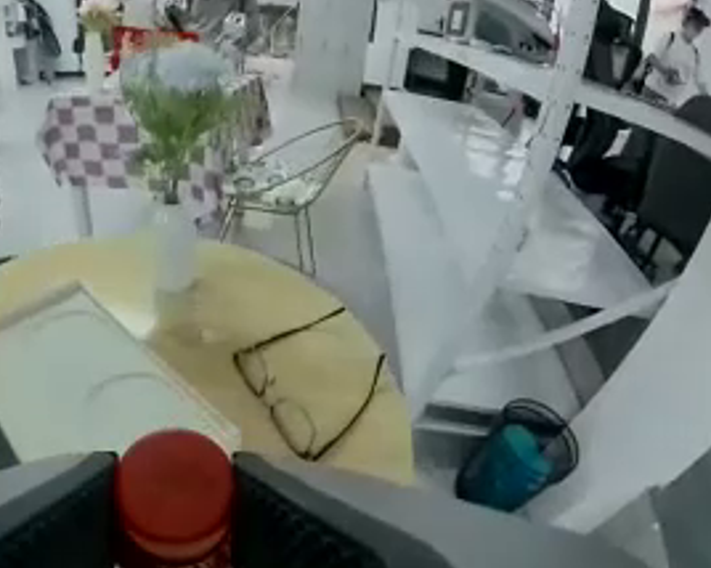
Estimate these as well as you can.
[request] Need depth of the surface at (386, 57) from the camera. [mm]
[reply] 4693mm
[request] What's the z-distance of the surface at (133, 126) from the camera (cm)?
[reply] 110.0cm
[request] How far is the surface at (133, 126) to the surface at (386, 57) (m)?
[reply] 4.369m
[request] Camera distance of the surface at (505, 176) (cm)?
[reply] 157.4cm
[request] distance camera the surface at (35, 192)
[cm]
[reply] 184.4cm
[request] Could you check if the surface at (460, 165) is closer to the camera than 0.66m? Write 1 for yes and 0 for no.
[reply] 0
